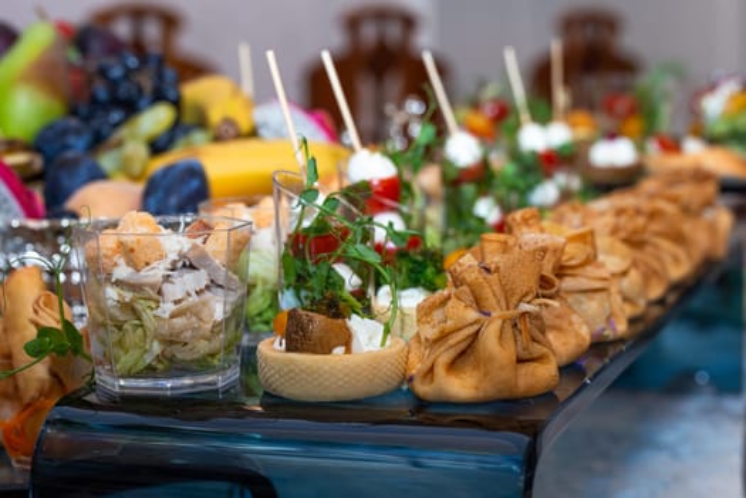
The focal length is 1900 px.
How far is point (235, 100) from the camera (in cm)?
113.9
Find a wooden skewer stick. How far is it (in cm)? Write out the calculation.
Pixel: (286, 110)
Endpoints: (269, 50), (304, 177)
Apparent size = √((304 − 269)² + (177 − 50)²) = 132 px
Real size ≈ 5.3 cm
Distance from the camera = focal length × real size ÷ apparent size = 1900 × 5.3 ÷ 132 = 76.3 cm
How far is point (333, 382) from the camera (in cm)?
67.4
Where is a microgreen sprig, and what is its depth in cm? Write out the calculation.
Pixel: (344, 248)
Endpoints: (303, 141), (381, 345)
Apparent size = √((381 − 303)² + (345 − 141)²) = 218 px
Real size ≈ 8.2 cm
Distance from the camera = focal length × real size ÷ apparent size = 1900 × 8.2 ÷ 218 = 71.5 cm
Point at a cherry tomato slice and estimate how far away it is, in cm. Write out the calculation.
Pixel: (316, 244)
Endpoints: (290, 249), (346, 236)
Apparent size = √((346 − 290)² + (249 − 236)²) = 57 px
Real size ≈ 2.2 cm
Distance from the camera = focal length × real size ÷ apparent size = 1900 × 2.2 ÷ 57 = 73.3 cm
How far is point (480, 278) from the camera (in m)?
0.69
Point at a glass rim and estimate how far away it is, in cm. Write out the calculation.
Pixel: (159, 219)
Endpoints: (73, 228), (253, 224)
Apparent size = √((253 − 73)² + (228 − 224)²) = 180 px
Real size ≈ 6.8 cm
Distance from the camera = focal length × real size ÷ apparent size = 1900 × 6.8 ÷ 180 = 71.8 cm
